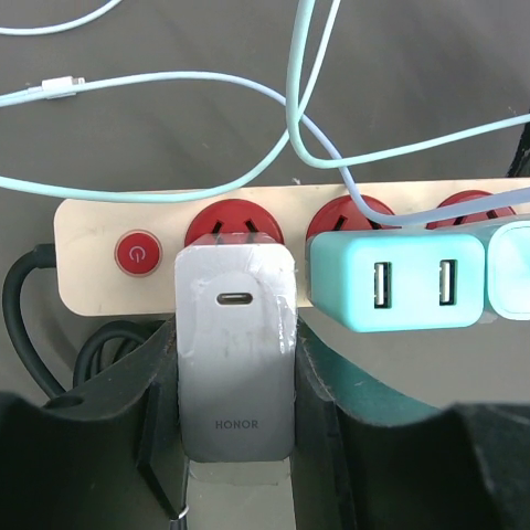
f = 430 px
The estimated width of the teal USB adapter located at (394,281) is 0.026 m.
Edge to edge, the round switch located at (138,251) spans 0.016 m.
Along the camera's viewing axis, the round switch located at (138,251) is 0.152 m out.
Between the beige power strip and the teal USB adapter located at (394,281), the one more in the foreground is the teal USB adapter.
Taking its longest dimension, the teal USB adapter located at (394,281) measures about 0.050 m.
